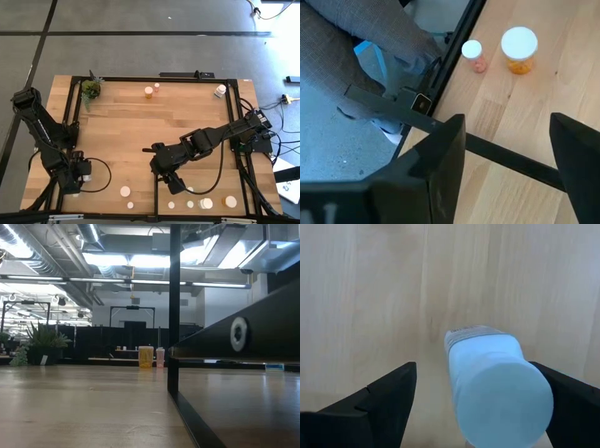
How far ahead of the fingertips is the black strip at (496, 154), measured along the gripper's pointing direction?
a: 2.6 centimetres
b: 8.2 centimetres
c: 4.6 centimetres
d: 1.5 centimetres
Answer:
c
What's the horizontal offset of the black strip at (496, 154) from the tool tip in this view?
Answer:
Left: 0.5 centimetres
How far must you still advance to be level with the orange bottle at (519, 48)?
a: 32.3 centimetres
b: 21.4 centimetres
Answer:
b
how far left-right is the orange bottle at (519, 48) relative to the hand
a: left: 2.8 centimetres
b: right: 2.8 centimetres
Answer:
b
